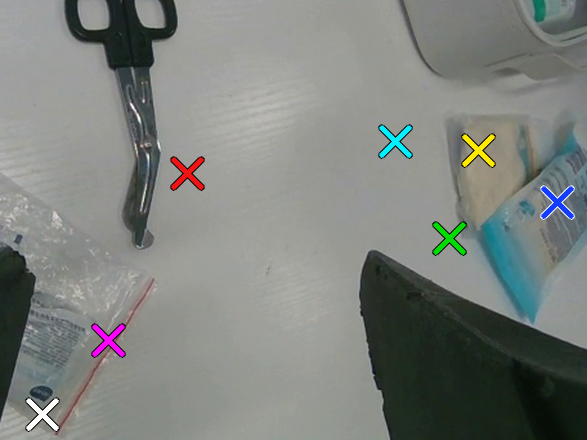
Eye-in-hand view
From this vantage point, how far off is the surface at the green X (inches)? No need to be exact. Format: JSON {"estimate_in": 17}
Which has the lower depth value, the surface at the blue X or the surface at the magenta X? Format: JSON {"estimate": "surface at the magenta X"}
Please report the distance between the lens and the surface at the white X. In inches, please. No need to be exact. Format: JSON {"estimate_in": 10}
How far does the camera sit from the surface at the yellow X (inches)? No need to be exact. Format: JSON {"estimate_in": 17}
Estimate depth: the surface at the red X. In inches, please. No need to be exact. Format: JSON {"estimate_in": 12}
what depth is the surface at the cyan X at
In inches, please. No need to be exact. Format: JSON {"estimate_in": 16}
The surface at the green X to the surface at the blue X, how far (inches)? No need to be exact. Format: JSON {"estimate_in": 4}
